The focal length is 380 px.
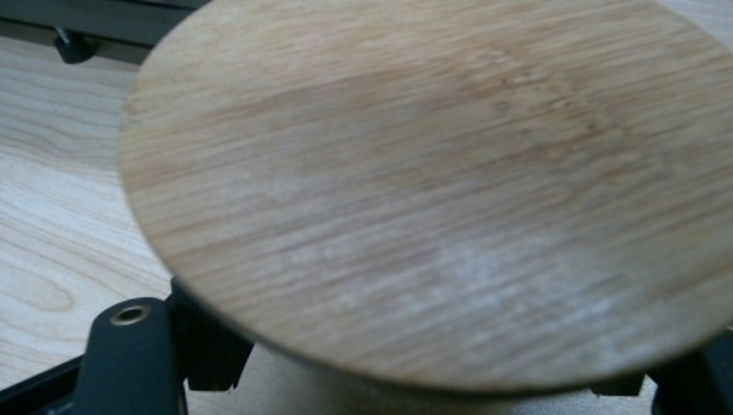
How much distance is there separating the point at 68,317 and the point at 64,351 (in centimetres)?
1.2

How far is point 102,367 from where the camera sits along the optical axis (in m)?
0.06

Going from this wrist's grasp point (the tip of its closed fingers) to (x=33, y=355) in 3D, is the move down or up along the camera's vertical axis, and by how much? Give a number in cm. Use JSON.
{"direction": "down", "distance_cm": 3.8}

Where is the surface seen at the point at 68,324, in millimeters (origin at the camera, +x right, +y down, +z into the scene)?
(-95, 37, 119)

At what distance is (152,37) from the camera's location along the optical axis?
177mm

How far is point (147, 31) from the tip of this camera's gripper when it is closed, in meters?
0.16

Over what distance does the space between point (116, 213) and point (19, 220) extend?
3.7 cm

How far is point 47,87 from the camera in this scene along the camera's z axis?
0.643ft

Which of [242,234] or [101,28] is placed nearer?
[242,234]

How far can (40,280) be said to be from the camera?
5.06 inches

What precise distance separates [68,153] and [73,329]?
0.09 metres

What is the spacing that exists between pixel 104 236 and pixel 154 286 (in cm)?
3.3

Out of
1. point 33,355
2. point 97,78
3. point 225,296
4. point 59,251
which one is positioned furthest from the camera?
point 97,78

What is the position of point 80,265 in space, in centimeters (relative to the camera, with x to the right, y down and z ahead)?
(-10.1, 2.1, 13.2)

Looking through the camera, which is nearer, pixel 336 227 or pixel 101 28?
pixel 336 227

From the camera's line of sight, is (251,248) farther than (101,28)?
No

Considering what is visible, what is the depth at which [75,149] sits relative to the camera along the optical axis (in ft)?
0.55

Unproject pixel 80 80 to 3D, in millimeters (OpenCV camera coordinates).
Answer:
(-153, -68, 200)

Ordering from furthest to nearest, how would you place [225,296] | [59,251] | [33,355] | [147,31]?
[147,31], [59,251], [33,355], [225,296]

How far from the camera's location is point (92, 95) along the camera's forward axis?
0.19 m

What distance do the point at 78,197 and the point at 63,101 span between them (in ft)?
0.24

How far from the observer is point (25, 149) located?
0.17 meters

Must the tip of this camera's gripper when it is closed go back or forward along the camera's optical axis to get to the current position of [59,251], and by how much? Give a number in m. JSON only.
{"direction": "forward", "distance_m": 0.023}

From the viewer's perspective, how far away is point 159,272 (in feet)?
0.43

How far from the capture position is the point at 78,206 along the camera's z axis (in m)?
0.15

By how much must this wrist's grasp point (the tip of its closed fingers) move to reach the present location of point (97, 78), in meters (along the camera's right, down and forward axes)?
(-0.153, -0.076, 0.088)

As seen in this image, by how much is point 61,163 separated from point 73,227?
40mm
